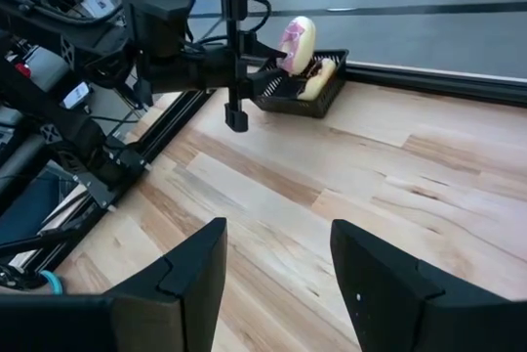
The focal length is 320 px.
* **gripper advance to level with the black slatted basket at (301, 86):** 42 cm
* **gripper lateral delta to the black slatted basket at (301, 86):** 7 cm to the right
